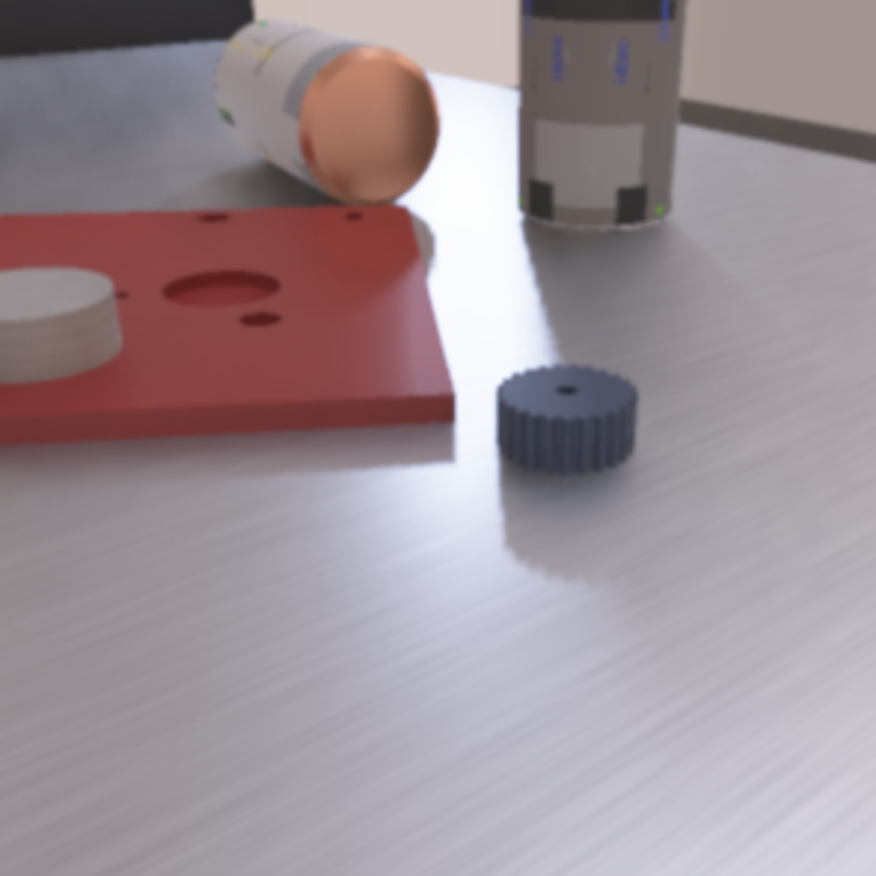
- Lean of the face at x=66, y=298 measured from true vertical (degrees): 88°
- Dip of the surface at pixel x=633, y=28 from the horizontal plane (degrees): 90°
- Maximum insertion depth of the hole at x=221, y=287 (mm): 5 millimetres
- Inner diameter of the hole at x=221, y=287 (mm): 38 millimetres
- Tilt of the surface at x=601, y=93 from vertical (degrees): 0°
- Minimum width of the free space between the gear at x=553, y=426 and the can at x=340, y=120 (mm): 222 millimetres
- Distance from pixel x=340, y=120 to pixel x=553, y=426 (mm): 257 millimetres
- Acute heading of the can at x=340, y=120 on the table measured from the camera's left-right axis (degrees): 63°
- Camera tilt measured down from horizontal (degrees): 25°
